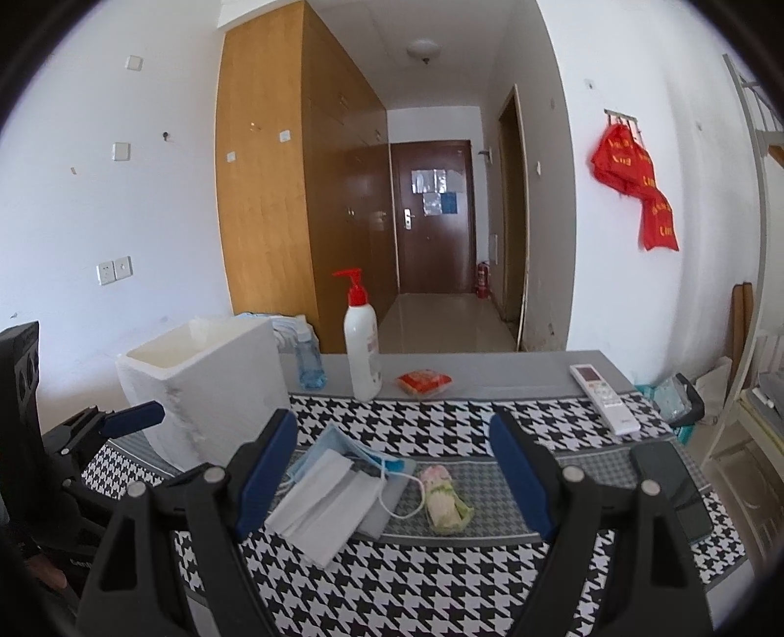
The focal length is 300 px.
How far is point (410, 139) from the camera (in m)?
3.26
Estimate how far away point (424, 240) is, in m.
3.73
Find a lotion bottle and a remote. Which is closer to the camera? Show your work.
Lotion bottle: at (360, 328), depth ≈ 41.9 cm
Remote: at (616, 414), depth ≈ 32.3 cm
Compare the depths: 32.3 < 41.9
Closer: remote
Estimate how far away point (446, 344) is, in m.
2.46
